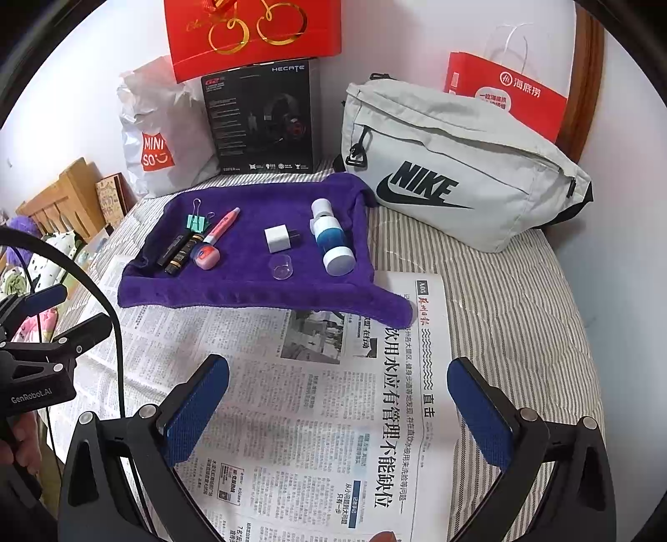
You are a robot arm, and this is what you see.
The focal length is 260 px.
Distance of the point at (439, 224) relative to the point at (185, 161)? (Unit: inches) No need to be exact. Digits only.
19
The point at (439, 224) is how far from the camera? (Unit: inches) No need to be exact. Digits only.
14
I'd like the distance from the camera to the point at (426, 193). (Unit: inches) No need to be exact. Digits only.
13
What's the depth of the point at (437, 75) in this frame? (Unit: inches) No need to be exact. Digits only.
14
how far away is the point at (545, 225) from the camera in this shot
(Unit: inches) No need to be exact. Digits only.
16
